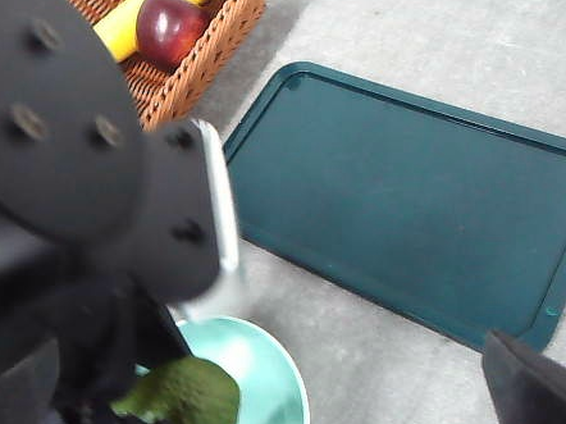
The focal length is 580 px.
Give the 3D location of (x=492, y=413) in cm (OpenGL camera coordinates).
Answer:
(12.1, -11.7, -33.9)

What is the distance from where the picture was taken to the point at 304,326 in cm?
38.7

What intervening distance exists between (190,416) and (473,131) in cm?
29.9

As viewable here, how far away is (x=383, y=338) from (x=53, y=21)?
0.299 meters

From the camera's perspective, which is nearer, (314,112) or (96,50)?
(96,50)

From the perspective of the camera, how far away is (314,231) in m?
0.417

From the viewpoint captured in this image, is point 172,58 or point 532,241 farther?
point 172,58

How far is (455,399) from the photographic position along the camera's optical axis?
34.7 centimetres

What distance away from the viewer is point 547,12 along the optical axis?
47.2cm

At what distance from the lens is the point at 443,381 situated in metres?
0.353

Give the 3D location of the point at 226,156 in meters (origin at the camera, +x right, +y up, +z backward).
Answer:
(-0.046, 0.044, -0.462)

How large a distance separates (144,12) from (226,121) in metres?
0.109

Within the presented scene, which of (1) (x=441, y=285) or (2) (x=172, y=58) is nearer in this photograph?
(1) (x=441, y=285)

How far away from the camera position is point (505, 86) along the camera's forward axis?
44.6cm

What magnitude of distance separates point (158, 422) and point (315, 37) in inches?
14.95

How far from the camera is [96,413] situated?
200 millimetres

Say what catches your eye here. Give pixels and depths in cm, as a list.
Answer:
- bowl [279, 420]: 34.0 cm
- avocado [190, 404]: 23.7 cm

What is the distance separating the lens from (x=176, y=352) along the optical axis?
9.42 inches
